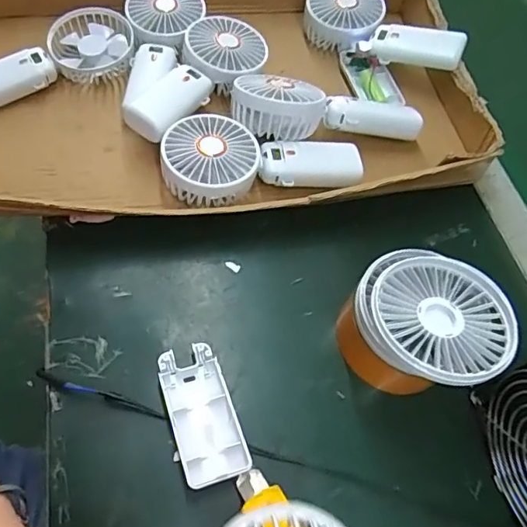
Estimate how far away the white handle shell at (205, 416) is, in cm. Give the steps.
Opposite edges: (171, 350), (216, 484)
True size ≈ 10.2 cm
Size in the image = √((216 − 171)² + (484 − 350)²) = 141 px
Focal length ≈ 500 px
Depth = focal length × true size / size in the image = 500 × 10.2 / 141 = 36.2 cm
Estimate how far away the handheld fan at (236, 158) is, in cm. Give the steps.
Opposite edges: (161, 175), (356, 146)
True size ≈ 18.3 cm
Size in the image = √((356 − 161)² + (175 − 146)²) = 197 px
Depth = focal length × true size / size in the image = 500 × 18.3 / 197 = 46.4 cm
